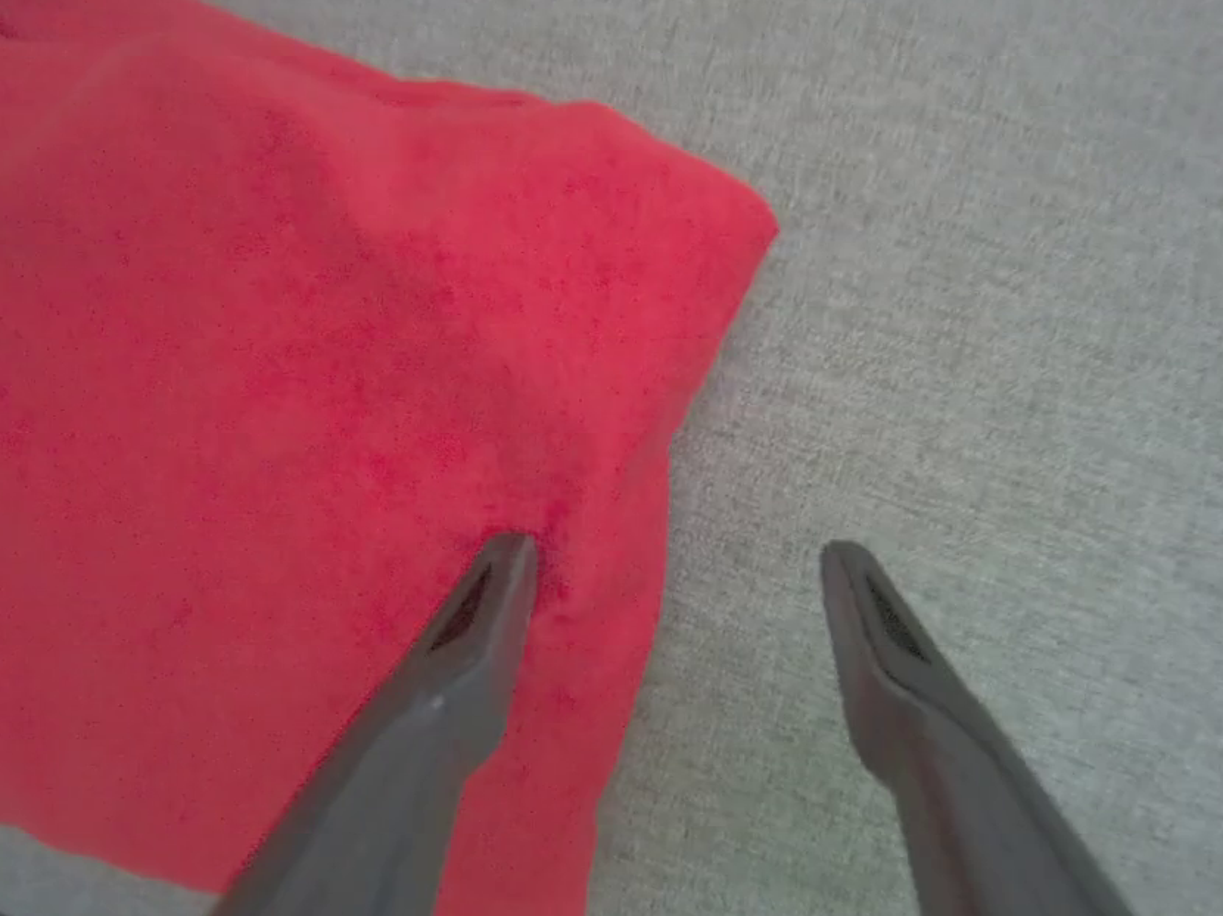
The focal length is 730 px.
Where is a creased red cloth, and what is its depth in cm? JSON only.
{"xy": [207, 317], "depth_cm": 12.6}
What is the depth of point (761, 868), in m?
0.125
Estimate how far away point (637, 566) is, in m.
0.121
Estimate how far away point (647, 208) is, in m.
0.112
